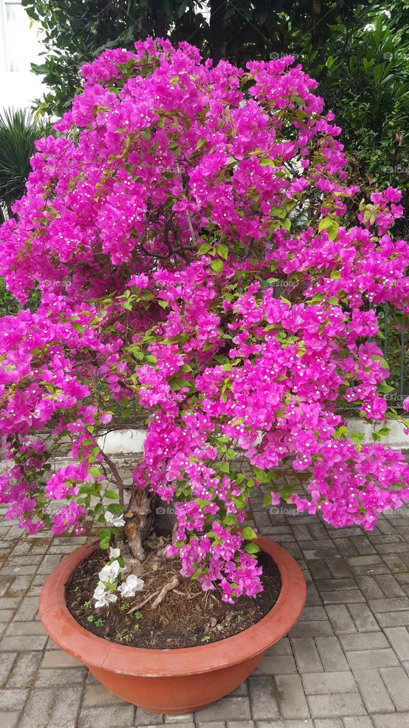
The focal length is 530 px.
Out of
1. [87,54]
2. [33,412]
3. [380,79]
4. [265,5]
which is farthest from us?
[380,79]

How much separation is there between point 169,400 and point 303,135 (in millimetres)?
1402

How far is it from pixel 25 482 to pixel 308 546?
2.07m

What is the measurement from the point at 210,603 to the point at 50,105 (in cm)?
345

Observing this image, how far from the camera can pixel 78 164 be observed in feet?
7.92

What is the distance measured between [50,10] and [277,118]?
2.12m

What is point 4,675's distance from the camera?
253 cm

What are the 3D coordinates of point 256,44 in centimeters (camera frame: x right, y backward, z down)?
(34, -346, -209)

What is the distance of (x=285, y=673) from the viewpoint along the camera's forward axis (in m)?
2.47

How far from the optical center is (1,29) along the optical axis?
8.35m

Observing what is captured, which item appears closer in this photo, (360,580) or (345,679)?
(345,679)

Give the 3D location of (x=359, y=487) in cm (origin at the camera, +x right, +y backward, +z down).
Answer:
(60, -204, 48)

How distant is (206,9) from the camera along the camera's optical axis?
3.55 meters

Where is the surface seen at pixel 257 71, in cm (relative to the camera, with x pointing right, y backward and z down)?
(24, -238, -132)

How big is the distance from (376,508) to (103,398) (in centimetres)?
142

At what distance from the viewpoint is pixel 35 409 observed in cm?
179

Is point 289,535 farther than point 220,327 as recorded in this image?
Yes

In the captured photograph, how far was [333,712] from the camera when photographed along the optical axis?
2250 millimetres

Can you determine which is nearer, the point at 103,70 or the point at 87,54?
the point at 103,70

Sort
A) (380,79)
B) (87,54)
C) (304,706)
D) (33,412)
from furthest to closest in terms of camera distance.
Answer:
1. (380,79)
2. (87,54)
3. (304,706)
4. (33,412)

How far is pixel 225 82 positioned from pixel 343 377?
1.30 meters

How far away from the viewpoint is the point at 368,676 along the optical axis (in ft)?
8.00

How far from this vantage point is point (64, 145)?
2371mm
